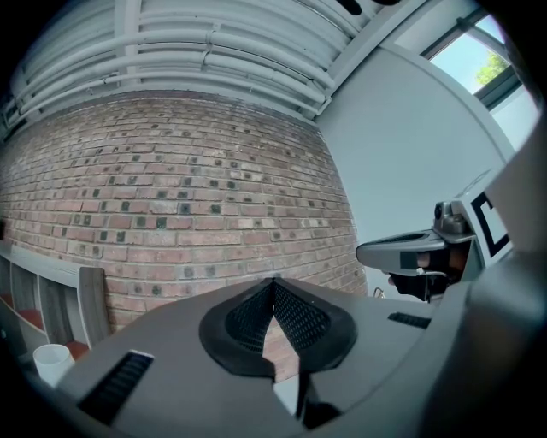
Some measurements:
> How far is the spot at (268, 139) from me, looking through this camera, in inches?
~30.4 inches
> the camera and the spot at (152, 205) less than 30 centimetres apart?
no
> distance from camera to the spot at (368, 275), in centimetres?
~75.7 centimetres
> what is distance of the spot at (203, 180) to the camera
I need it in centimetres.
~50.2 centimetres
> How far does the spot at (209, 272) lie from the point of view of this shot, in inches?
~16.0 inches
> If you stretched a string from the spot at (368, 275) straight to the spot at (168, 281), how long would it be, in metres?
~1.132 metres
